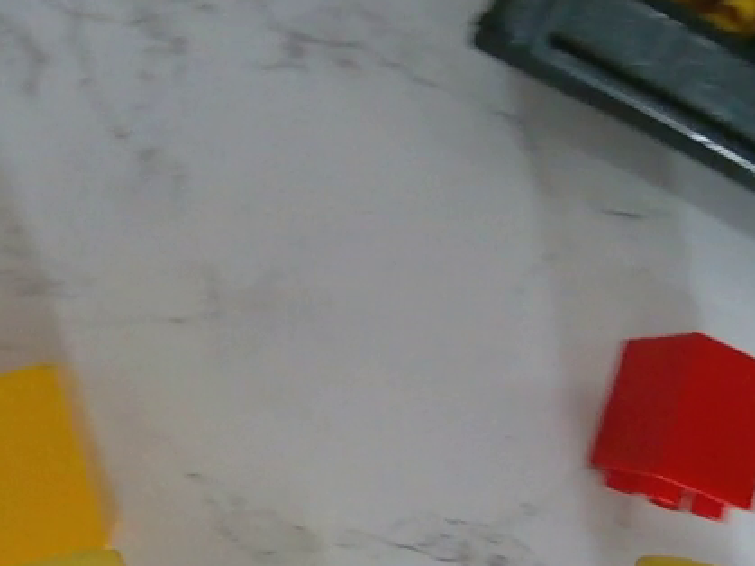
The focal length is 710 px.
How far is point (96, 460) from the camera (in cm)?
16.7
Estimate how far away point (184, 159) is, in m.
0.174
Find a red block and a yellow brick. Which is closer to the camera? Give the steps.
Red block: at (692, 404), depth ≈ 17.7 cm
Yellow brick: at (0, 485), depth ≈ 13.3 cm
Depths: 13.3 < 17.7
Closer: yellow brick
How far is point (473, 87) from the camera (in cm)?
19.6
